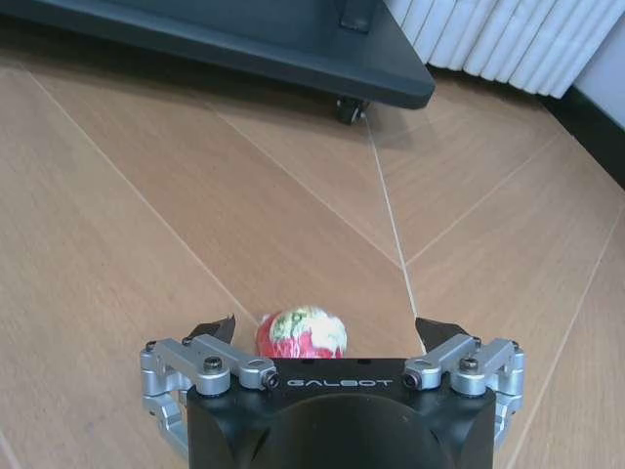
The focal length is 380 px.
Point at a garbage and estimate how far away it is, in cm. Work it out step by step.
Location: (301, 333)
Opposite edges: (258, 332), (346, 332)
Span in the image = 346 − 258 = 88 px
Real span ≈ 5.2 cm
Distance = focal length × real span / span in the image = 380 × 5.2 / 88 = 22.5 cm
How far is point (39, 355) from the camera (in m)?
0.21
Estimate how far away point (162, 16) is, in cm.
36.8
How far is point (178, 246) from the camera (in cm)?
29.3
